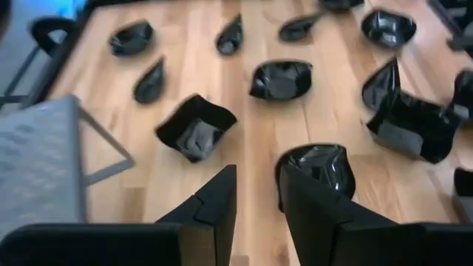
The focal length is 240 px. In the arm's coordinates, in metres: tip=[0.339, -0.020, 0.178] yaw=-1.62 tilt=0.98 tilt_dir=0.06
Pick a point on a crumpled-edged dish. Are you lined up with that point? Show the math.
Crumpled-edged dish: at (316, 166)
Going straight down, the gripper lands at: (274, 251)
Gap right in the picture ≈ 0.056 m
Gap up in the picture ≈ 0.082 m
Picture right, in the arm's axes = (cos(yaw), sin(yaw)) = (cos(-1.62), sin(-1.62)) = (-0.049, -0.999)
Picture up, in the arm's axes = (-sin(yaw), cos(yaw)) = (0.999, -0.049)
Move = gap right × picture right + gap up × picture up = 0.056 × (-0.049, -0.999) + 0.082 × (0.999, -0.049) = (0.079, -0.060) m
Target = tip + move = (0.339, -0.020) + (0.079, -0.060) = (0.418, -0.080) m
Length of the move = √(0.079² + (-0.060)²) = 0.099 m
Lined up (within 0.02 m)? 0.099 ≥ 0.02, so no
